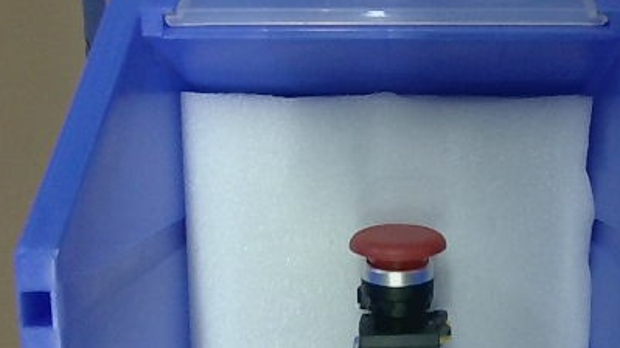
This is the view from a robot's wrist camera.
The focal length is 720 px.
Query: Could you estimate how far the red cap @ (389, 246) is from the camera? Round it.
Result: 27 cm
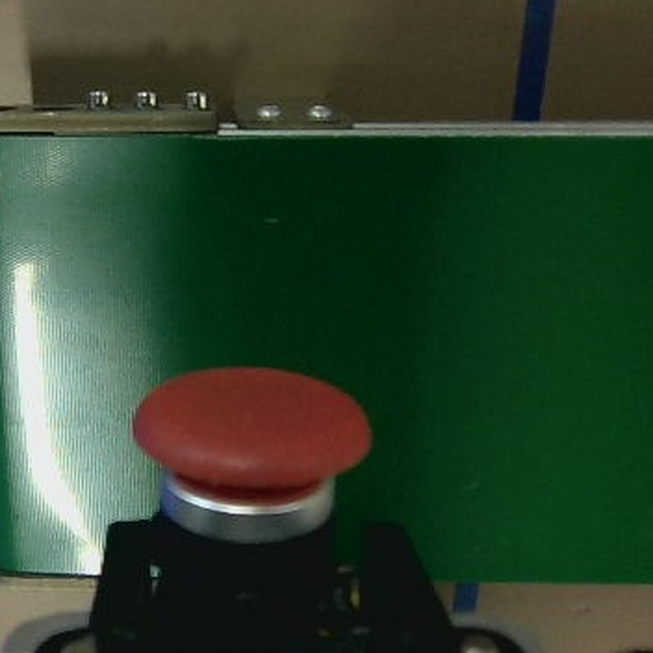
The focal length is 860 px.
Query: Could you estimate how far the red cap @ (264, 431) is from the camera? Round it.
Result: 14 cm
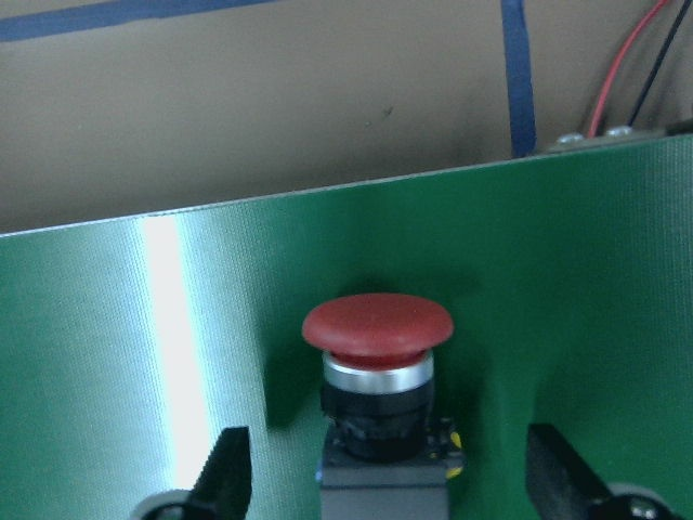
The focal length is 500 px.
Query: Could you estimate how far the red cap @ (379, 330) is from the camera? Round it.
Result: 13 cm
